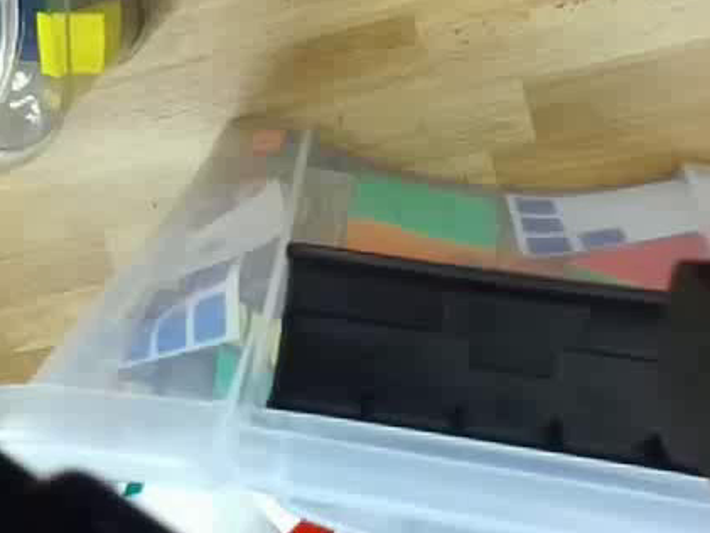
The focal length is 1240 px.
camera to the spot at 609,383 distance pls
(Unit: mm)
327 millimetres.
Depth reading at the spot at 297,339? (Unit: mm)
331 millimetres.
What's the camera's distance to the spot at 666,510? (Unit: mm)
275 millimetres.
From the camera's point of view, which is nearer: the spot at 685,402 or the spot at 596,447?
The spot at 685,402.
